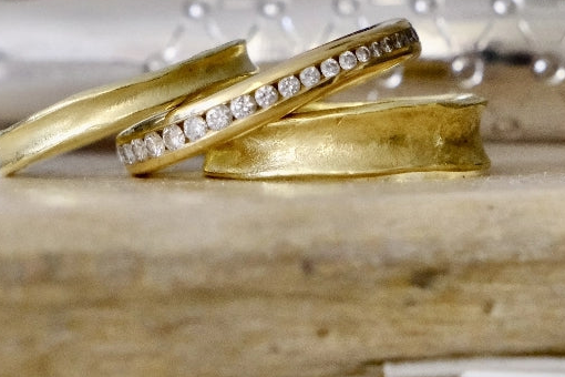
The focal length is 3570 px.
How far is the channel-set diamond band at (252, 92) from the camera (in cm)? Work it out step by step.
Opposite edges: (120, 159), (416, 33)
Actual size ≈ 2.1 cm
Size in the image = sqrt((416 - 120)^2 + (159 - 33)^2) = 322 px
Distance = focal length * actual size / size in the image = 3570 * 2.1 / 322 = 23.3 cm
